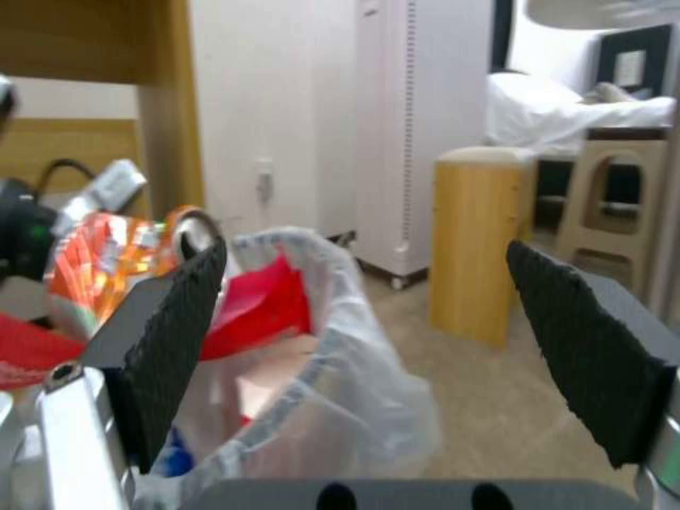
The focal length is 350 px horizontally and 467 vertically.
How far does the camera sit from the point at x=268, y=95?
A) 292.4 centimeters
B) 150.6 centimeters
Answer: B)
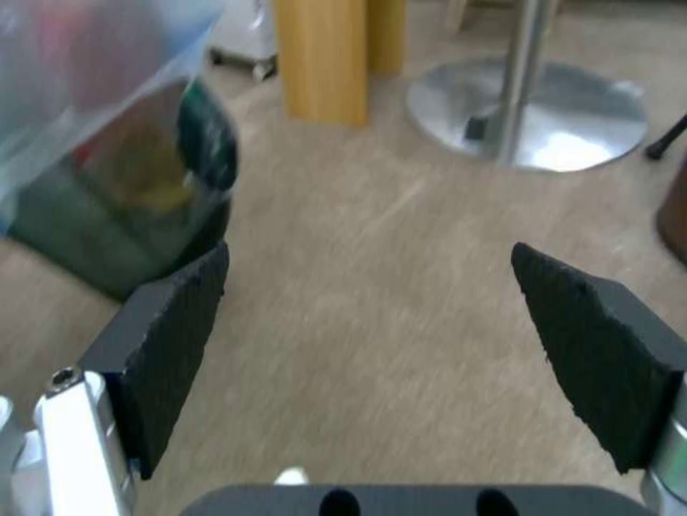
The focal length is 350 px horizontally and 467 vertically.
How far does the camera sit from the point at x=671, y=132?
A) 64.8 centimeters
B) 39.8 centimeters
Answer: A)
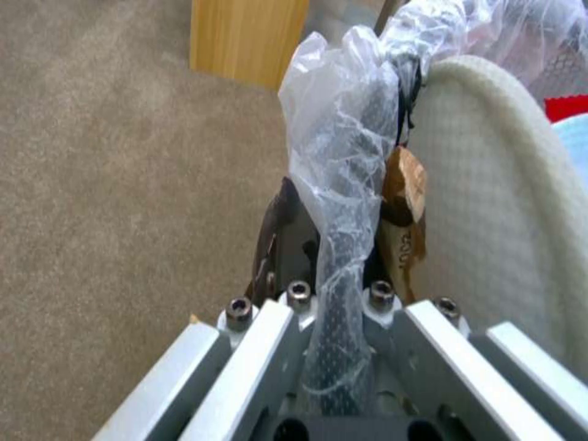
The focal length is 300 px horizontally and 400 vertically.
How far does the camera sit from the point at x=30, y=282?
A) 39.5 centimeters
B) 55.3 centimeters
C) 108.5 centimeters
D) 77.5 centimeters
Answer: A)
